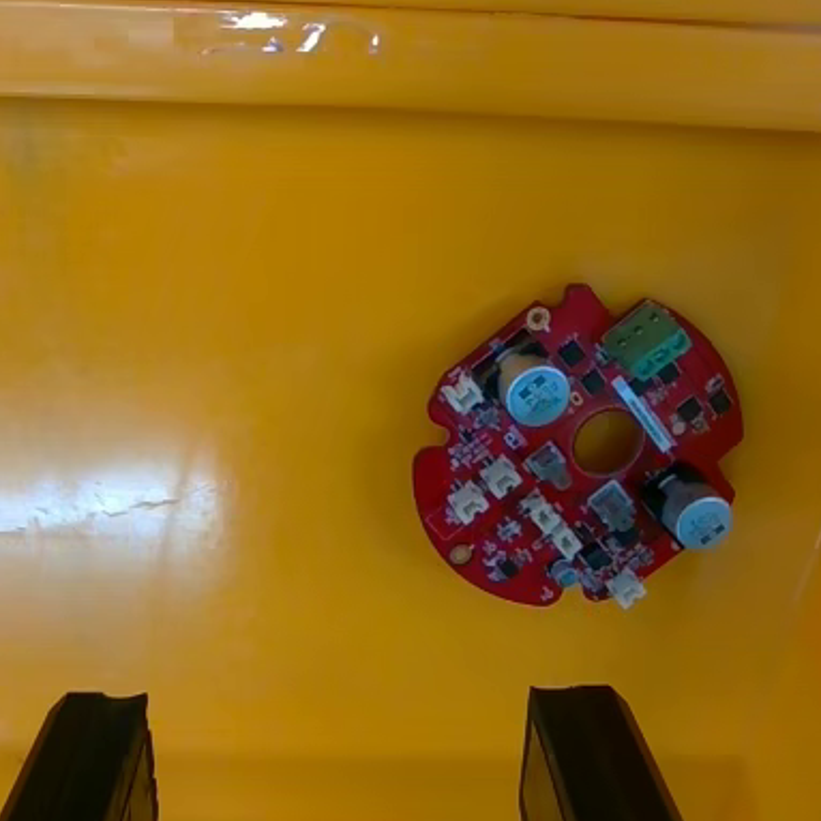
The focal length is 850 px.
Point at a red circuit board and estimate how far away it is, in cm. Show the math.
Pixel: (695, 408)
Edges: (452, 568), (698, 332)
Size in pixels = √((698 − 452)² + (568 − 332)²) = 341 px
True size ≈ 9.1 cm
Distance = focal length × true size ÷ size in pixels = 850 × 9.1 ÷ 341 = 22.7 cm
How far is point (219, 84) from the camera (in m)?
0.128
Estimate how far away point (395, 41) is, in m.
0.126
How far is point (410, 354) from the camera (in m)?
0.221
